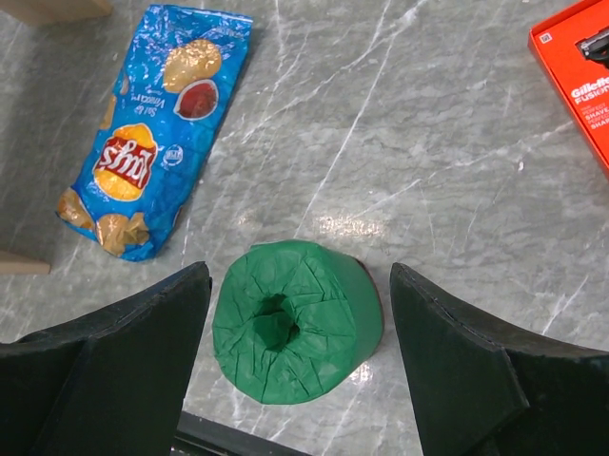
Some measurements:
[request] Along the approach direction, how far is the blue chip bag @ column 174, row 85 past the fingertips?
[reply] Around 13.1 inches to go.
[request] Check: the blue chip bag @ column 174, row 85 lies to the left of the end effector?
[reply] yep
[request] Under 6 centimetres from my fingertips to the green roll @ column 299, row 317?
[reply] nope
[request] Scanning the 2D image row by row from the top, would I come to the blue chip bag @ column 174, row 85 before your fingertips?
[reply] Yep.
